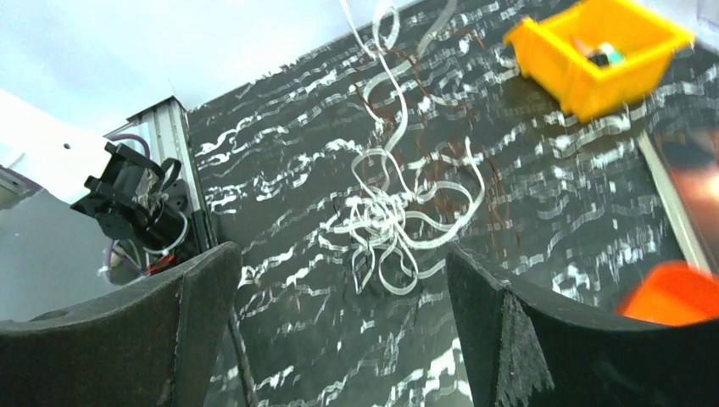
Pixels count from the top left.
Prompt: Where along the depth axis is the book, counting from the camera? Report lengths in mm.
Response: 397 mm

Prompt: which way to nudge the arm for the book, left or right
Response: right

